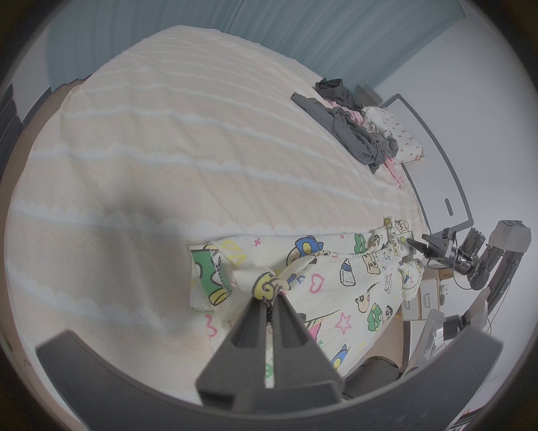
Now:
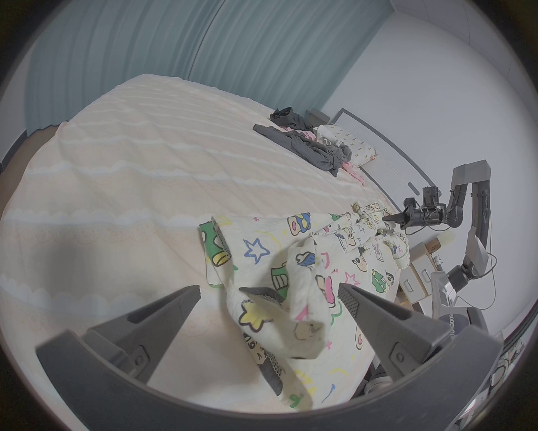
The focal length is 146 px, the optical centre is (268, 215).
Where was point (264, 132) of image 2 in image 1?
[303, 105]
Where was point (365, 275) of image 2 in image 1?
[361, 317]
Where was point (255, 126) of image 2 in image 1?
[294, 95]
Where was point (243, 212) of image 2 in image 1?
[248, 221]
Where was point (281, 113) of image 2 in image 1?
[329, 84]
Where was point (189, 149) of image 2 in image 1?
[201, 123]
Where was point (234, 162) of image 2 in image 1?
[255, 145]
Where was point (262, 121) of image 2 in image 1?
[305, 89]
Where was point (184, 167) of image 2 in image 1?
[189, 150]
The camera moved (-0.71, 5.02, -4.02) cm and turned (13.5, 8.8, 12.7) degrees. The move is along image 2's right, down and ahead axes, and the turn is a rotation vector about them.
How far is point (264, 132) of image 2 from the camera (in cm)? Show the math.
In image 1: (303, 105)
Lens distortion: too large to triangulate
Estimated depth ≈ 43.3 cm
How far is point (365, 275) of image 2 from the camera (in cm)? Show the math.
In image 1: (361, 317)
Lens distortion: too large to triangulate
Estimated depth ≈ 17.6 cm
